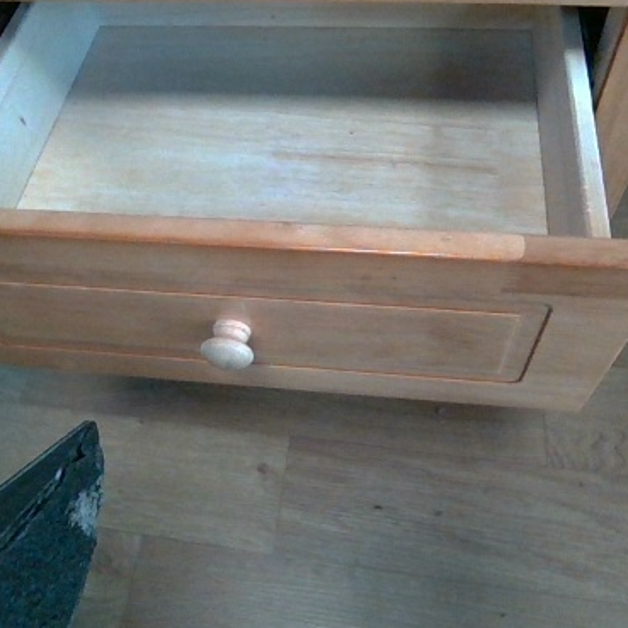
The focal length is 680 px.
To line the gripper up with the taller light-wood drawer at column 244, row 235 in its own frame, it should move 35mm to the left and 49mm down.
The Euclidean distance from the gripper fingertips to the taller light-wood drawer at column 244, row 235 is 181mm.
